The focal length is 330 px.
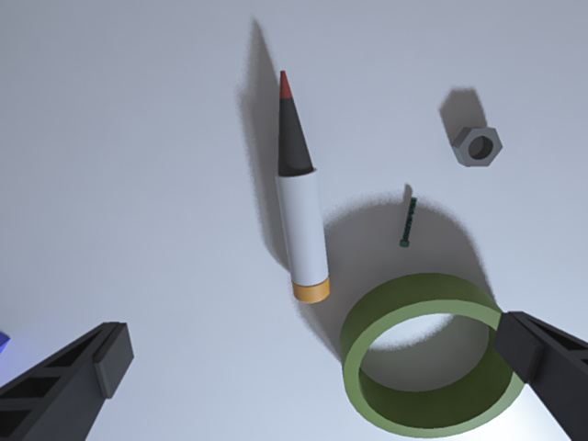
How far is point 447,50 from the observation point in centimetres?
13.5

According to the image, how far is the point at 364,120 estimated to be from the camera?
5.75 inches

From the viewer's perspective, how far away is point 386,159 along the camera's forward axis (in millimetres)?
152

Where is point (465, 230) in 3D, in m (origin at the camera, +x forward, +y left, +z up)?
(0.163, -0.084, -0.005)

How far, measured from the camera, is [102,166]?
159 millimetres

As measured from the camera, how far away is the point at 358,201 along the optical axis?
16.0 cm

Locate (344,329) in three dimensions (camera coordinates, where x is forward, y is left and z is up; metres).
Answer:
(0.180, -0.028, -0.059)

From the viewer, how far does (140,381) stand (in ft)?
0.688

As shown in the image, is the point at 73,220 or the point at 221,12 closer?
the point at 221,12

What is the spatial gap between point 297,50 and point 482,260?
13.5 centimetres

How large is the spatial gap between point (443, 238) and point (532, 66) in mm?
81

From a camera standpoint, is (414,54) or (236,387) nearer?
(414,54)

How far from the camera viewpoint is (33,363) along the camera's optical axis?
0.208 metres

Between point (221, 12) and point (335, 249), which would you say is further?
point (335, 249)

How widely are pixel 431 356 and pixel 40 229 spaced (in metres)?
0.226

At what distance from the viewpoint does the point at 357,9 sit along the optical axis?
0.131 metres

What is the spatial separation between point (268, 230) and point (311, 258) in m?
0.029
